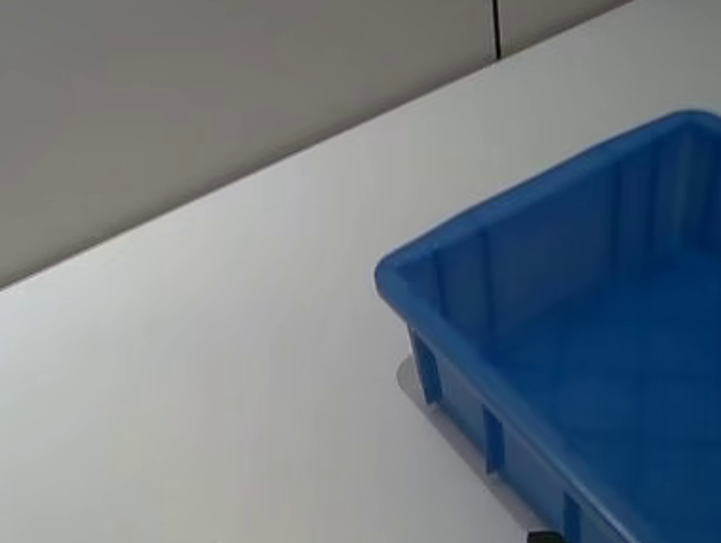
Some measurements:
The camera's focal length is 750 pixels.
- Judging by depth only, is the point at column 111, row 71 nearer to the viewer than the point at column 592, row 96?
A. No
B. Yes
- B
- Please report the distance between the lens and the point at column 349, row 61.
A. 51.8 cm
B. 112.6 cm
- A
- Compute the depth difference, the point at column 383, row 244 minus the point at column 311, row 366.
A. 6.0 cm
B. 2.4 cm
C. 3.8 cm
- A
